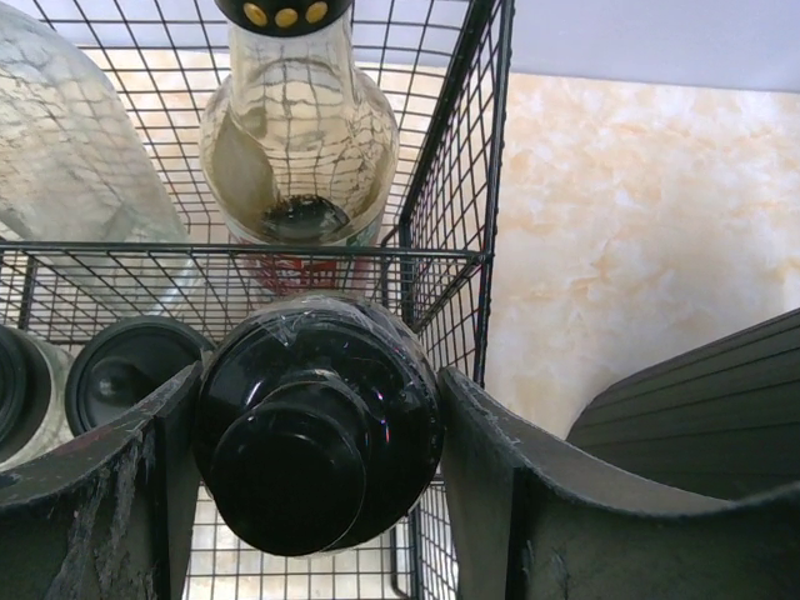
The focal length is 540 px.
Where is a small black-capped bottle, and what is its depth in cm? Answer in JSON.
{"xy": [318, 411], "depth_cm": 10.2}
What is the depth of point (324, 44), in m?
0.118
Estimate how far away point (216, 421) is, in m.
0.122
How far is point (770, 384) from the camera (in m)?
0.185
